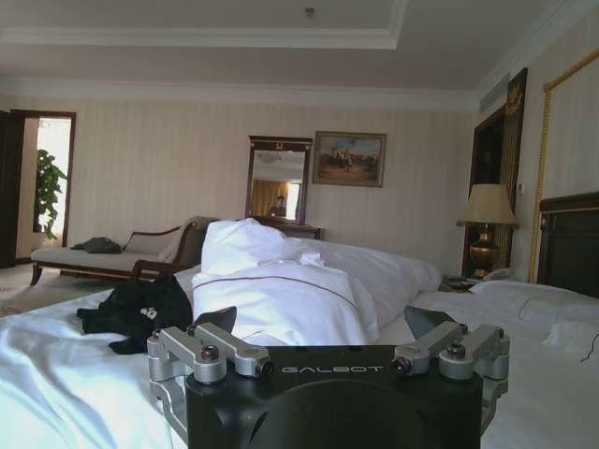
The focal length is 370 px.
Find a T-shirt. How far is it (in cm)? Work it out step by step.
Pixel: (137, 313)
Edge pixels: (105, 333), (183, 289)
Apparent size = √((183 − 105)² + (333 − 289)²) = 90 px
Actual size ≈ 23.3 cm
Distance = focal length × actual size ÷ apparent size = 370 × 23.3 ÷ 90 = 95.8 cm
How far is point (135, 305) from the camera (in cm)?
101.8
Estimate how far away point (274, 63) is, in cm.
360.0
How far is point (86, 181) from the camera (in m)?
4.54
